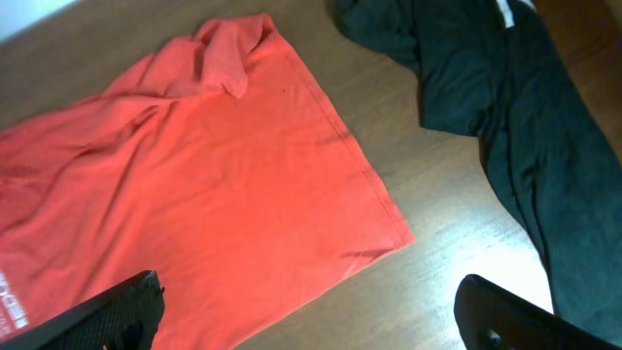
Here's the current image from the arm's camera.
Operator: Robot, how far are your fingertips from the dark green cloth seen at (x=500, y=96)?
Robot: Roughly 0.436 m.
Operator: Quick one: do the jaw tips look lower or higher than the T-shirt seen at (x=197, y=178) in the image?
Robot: Lower.
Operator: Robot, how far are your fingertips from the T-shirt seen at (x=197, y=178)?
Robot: Roughly 0.370 m.
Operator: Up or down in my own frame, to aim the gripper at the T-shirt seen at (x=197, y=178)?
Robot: Down.
